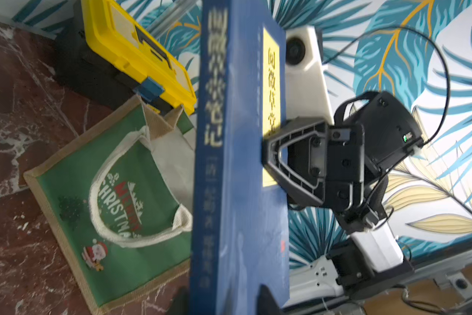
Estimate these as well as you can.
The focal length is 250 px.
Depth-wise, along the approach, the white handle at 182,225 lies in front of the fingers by 20.5 centimetres.
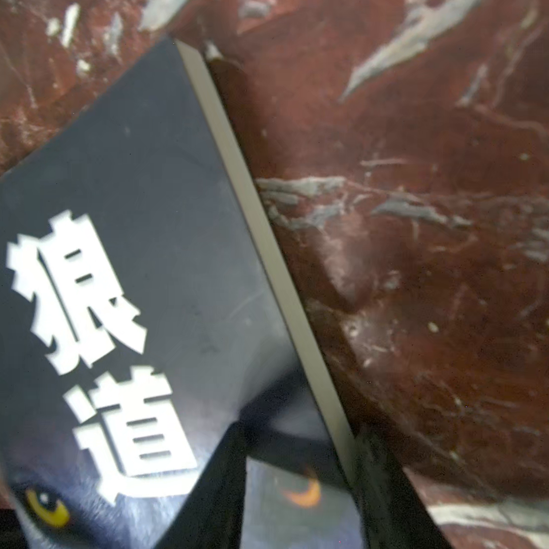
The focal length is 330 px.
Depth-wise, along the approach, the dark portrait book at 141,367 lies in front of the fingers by 1.1 centimetres.
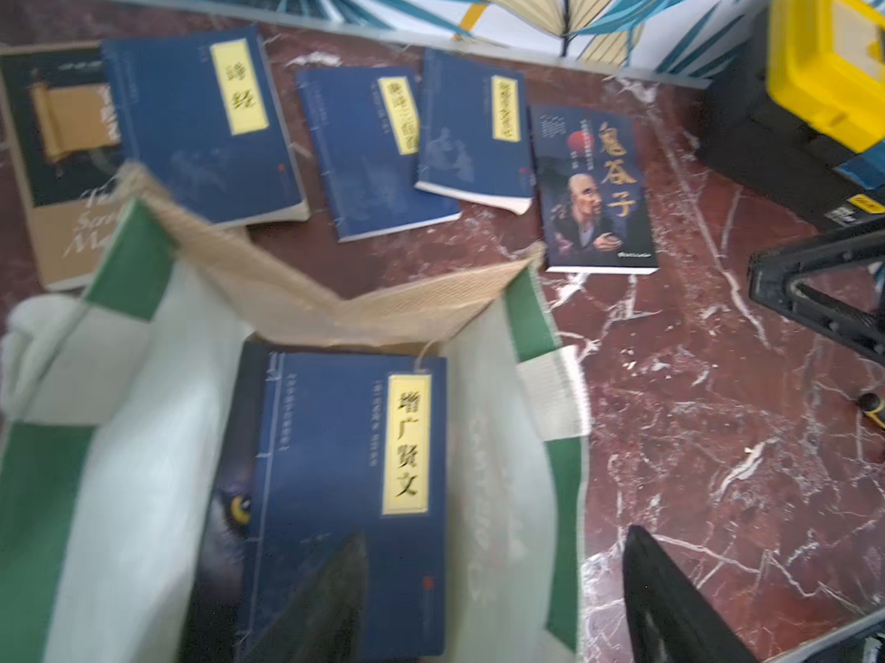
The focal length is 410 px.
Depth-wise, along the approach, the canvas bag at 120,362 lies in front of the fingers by 6.5 centimetres.
